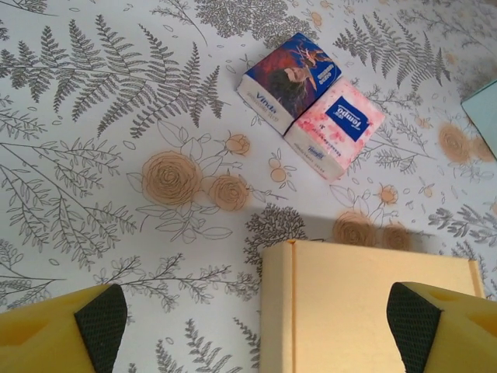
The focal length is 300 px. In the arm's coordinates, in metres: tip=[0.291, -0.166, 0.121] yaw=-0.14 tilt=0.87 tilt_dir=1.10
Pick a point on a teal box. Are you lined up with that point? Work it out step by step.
Teal box: pixel (480, 105)
Going straight down, the gripper lands at: (196, 299)
Offset right in the picture: about 0.291 m
Offset up in the picture: about 0.191 m
Picture right, in the arm's axes = (cos(yaw), sin(yaw)) = (cos(-0.14), sin(-0.14)) = (0.990, -0.140)
Picture up, in the arm's axes = (-sin(yaw), cos(yaw)) = (0.140, 0.990)
Move = offset right * picture right + offset up * picture up = 0.291 * (0.990, -0.140) + 0.191 * (0.140, 0.990) = (0.315, 0.148) m
New position = tip + move = (0.291, -0.166) + (0.315, 0.148) = (0.606, -0.018) m
Distance to move = sqrt(0.315^2 + 0.148^2) = 0.348 m
Lined up (within 0.02 m)? 0.348 >= 0.02, so no
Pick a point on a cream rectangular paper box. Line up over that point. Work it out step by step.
Cream rectangular paper box: pixel (327, 291)
Going straight down, the gripper lands at: (196, 299)
Offset right in the picture: about 0.067 m
Offset up in the picture: about 0.003 m
Picture right, in the arm's axes = (cos(yaw), sin(yaw)) = (cos(-0.14), sin(-0.14)) = (0.990, -0.140)
Picture up, in the arm's axes = (-sin(yaw), cos(yaw)) = (0.140, 0.990)
Move = offset right * picture right + offset up * picture up = 0.067 * (0.990, -0.140) + 0.003 * (0.140, 0.990) = (0.067, -0.006) m
New position = tip + move = (0.291, -0.166) + (0.067, -0.006) = (0.358, -0.172) m
Distance to move = sqrt(0.067^2 + (-0.006)^2) = 0.067 m
Already lined up (within 0.02 m)? 0.067 >= 0.02, so no
